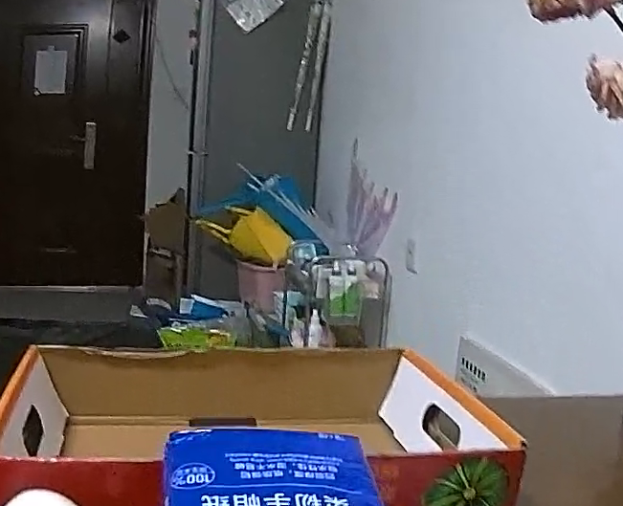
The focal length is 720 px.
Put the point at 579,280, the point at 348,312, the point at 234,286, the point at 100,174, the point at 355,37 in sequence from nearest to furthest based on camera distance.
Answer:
1. the point at 579,280
2. the point at 348,312
3. the point at 355,37
4. the point at 234,286
5. the point at 100,174

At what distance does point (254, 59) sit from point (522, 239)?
191.5cm

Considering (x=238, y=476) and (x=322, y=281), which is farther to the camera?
(x=322, y=281)

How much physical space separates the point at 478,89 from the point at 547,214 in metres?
0.44

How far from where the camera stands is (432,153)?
1907mm

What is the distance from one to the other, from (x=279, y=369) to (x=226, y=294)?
2.52m

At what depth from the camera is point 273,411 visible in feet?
2.00

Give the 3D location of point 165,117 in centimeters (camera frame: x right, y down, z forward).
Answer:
(-96.0, -92.0, 465.9)

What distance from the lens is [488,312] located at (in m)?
1.55

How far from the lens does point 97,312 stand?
4.12 meters

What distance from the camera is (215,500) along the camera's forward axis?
5.91 inches

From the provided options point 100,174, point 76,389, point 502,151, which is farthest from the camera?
point 100,174

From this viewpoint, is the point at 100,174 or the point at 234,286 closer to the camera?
the point at 234,286

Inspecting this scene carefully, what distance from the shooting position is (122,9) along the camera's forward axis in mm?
4472

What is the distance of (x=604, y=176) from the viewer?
1.16 m

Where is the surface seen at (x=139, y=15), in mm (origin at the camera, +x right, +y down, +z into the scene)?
(-1118, -1608, 4509)

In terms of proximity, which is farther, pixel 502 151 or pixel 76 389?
pixel 502 151

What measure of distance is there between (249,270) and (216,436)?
2.65 m

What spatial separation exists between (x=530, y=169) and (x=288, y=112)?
6.010ft

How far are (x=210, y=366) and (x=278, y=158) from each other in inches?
101.50

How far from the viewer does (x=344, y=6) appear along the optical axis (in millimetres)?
2789

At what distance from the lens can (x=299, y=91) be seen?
3096 mm

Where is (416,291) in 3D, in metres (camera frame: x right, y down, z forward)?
(0.291, 0.103, 1.977)
